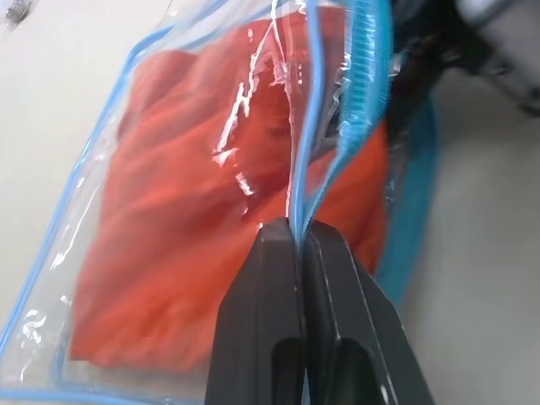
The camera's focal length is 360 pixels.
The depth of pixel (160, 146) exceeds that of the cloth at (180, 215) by one inch.
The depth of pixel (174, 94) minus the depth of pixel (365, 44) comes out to three inches.
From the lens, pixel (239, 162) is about five inches away.
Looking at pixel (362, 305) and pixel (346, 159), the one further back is pixel (346, 159).
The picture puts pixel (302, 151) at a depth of four inches.
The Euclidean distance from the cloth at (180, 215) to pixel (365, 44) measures three inches.
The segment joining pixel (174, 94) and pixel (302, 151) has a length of four inches.
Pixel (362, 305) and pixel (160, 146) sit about five inches from each other.
